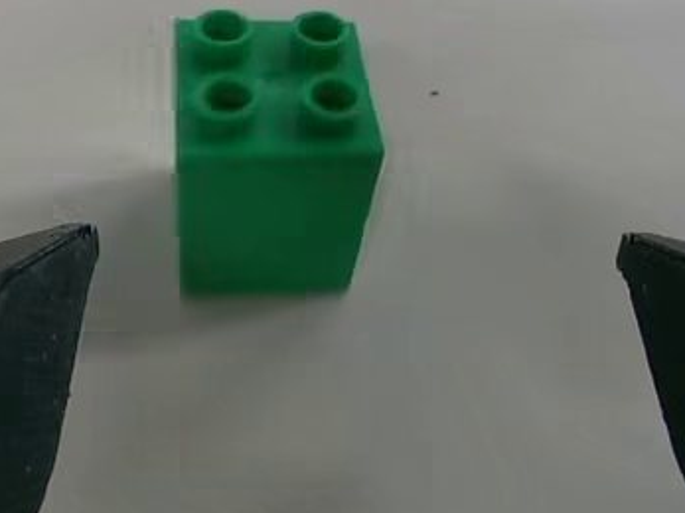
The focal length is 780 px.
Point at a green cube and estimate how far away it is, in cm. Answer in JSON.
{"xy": [273, 150], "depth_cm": 11.7}
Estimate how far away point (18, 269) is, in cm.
7.8
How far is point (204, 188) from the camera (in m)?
0.120
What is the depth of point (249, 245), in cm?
13.1
